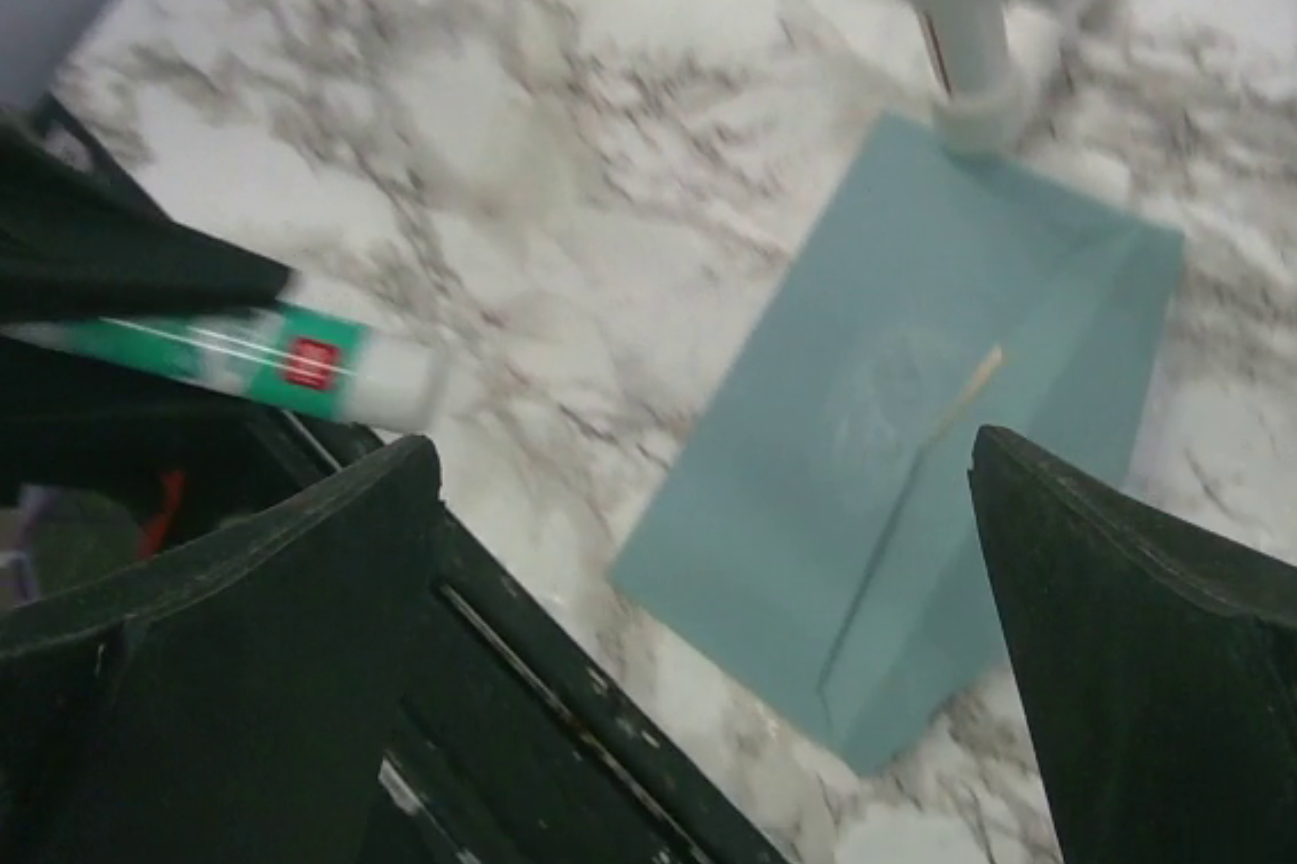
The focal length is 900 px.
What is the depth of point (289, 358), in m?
0.160
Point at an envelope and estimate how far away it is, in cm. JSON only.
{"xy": [803, 546], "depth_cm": 33.5}
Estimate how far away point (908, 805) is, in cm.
30.5
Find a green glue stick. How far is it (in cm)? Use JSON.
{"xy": [292, 358], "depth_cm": 16.0}
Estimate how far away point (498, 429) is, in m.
0.390
